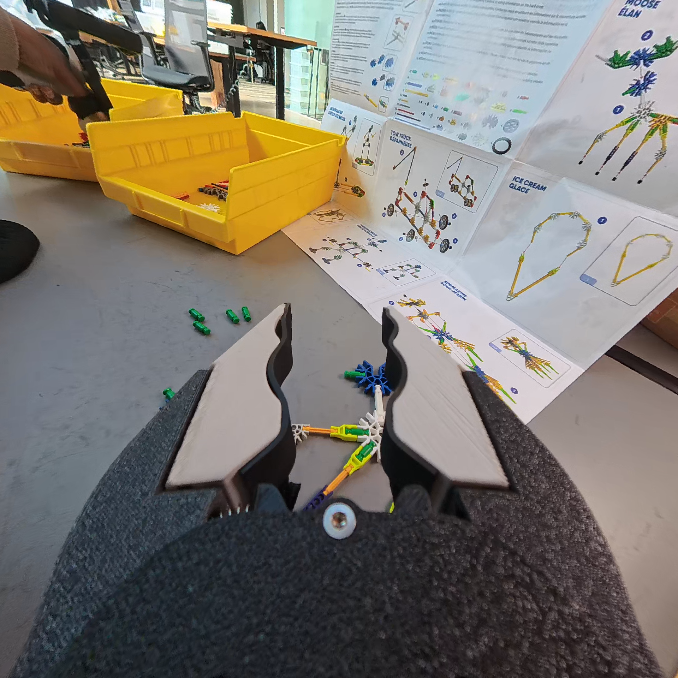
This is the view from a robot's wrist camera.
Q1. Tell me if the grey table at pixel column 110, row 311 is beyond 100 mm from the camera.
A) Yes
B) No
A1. A)

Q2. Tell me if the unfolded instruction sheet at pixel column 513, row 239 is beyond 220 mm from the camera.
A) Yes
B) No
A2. A)

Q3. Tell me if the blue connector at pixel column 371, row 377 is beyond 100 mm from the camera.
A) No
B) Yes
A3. B)

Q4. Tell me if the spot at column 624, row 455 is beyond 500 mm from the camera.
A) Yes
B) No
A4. B)

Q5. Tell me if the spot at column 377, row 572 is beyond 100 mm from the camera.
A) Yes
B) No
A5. B)

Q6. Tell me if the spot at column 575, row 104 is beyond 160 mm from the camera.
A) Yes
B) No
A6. A)

